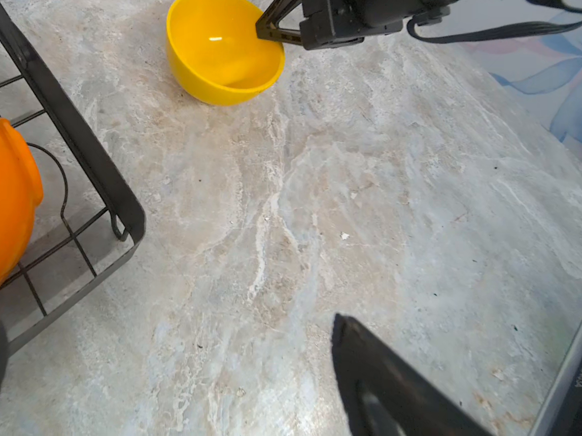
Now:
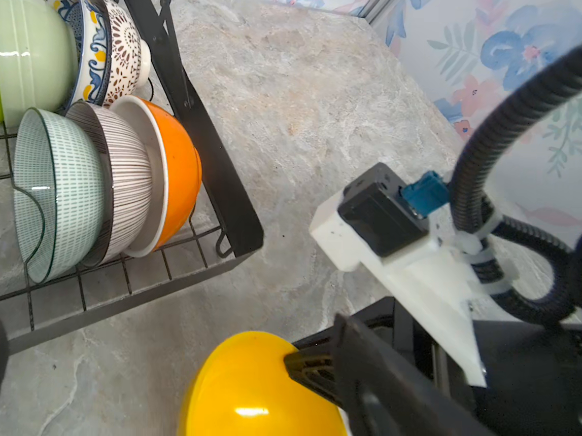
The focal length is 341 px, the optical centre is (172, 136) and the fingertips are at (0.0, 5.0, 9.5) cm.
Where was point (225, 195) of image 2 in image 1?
[98, 168]
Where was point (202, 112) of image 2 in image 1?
[41, 64]
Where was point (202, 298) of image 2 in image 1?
[104, 302]
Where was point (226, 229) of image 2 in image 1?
[112, 209]
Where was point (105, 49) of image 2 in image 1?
out of view
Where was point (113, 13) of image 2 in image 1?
out of view
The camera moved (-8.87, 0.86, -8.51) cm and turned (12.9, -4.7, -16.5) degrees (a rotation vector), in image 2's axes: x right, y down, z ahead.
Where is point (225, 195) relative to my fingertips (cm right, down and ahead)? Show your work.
Same point in image 1: (98, 168)
Lens distortion: small
With the camera's turn undone = (98, 168) rotated by (-12.9, 4.7, 16.5) degrees = (107, 227)
Shift in x = 107 - 225 = -118 px
Pixels from centre = 107 - 172 = -65 px
Depth = (focal length * move right - pixels from centre * move ahead) / shift = (341 * (-8.87) - (-65) * (-8.51)) / (-118) = (-3024.67 - 553.15) / (-118) = -3577.82 / (-118) = 30.3 cm
Right of the camera ≈ 4.7 cm
Down from the camera ≈ 4.9 cm
From the fingertips = (right, down, depth) - fingertips = (4.7, 4.9, 30.3) - (0.0, 5.0, 9.5) = (4.7, -0.1, 20.8) cm
Between the fingers? no
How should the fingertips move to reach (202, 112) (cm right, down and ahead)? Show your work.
Same point in image 1: (41, 64)
Lens distortion: small
With the camera's turn undone = (41, 64) rotated by (-12.9, 4.7, 16.5) degrees = (89, 113)
Shift in x = 89 - 202 = -113 px
Pixels from centre = 89 - 172 = -83 px
Depth = (focal length * move right - pixels from centre * move ahead) / shift = (341 * (-8.87) - (-83) * (-8.51)) / (-113) = (-3024.67 - 706.33) / (-113) = -3731 / (-113) = 33.0 cm
Right of the camera ≈ 3.0 cm
Down from the camera ≈ -2.2 cm
From the fingertips = (right, down, depth) - fingertips = (3.0, -2.2, 33.0) - (0.0, 5.0, 9.5) = (3.0, -7.2, 23.5) cm
Between the fingers? no
